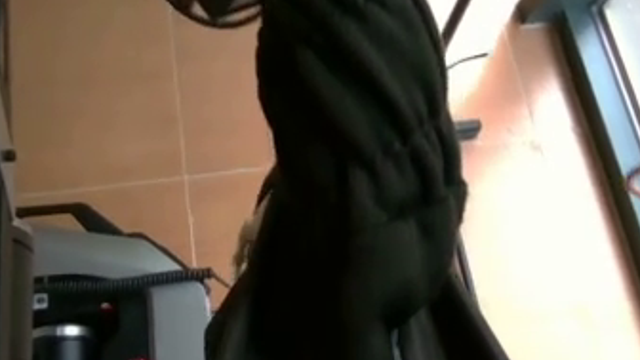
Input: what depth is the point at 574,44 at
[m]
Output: around 1.51 m
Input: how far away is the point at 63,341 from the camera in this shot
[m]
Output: around 0.98 m
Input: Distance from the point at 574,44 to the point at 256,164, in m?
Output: around 0.81 m
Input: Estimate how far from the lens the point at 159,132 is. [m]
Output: around 1.37 m
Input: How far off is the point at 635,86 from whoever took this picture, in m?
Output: around 1.49 m
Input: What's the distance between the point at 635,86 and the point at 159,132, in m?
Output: around 1.11 m
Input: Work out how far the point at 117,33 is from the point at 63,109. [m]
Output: around 0.23 m
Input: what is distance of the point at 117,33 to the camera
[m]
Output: around 1.45 m
